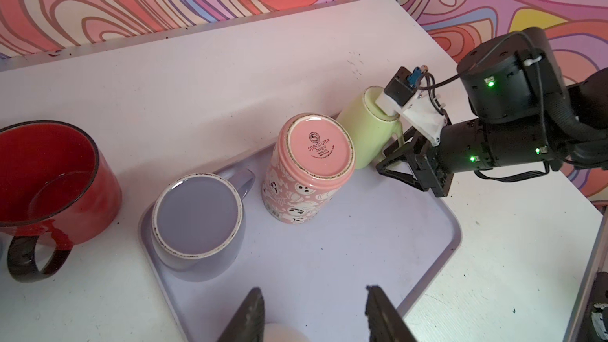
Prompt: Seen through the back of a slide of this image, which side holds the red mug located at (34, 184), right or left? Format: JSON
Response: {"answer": "right"}

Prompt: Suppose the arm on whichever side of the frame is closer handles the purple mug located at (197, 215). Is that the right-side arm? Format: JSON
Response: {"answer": "no"}

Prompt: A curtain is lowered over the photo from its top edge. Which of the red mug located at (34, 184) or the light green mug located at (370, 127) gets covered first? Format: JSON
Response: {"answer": "the light green mug"}

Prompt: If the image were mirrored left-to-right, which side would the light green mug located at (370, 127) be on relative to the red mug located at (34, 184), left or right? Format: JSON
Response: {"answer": "left"}

